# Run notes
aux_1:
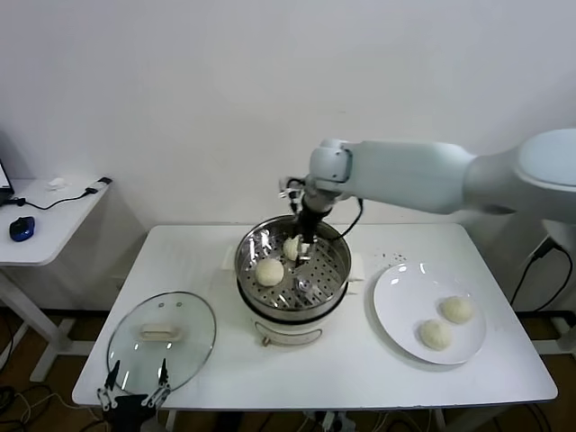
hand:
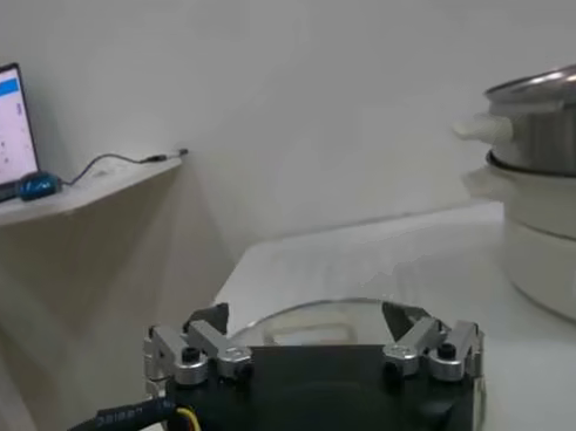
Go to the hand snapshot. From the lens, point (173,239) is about 835 millimetres away.
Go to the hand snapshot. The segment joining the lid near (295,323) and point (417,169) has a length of 483 millimetres.
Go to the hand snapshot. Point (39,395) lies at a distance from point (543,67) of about 1371 millimetres.
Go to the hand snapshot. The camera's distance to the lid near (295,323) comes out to 354 millimetres.
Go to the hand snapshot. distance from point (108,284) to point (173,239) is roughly 203 millimetres
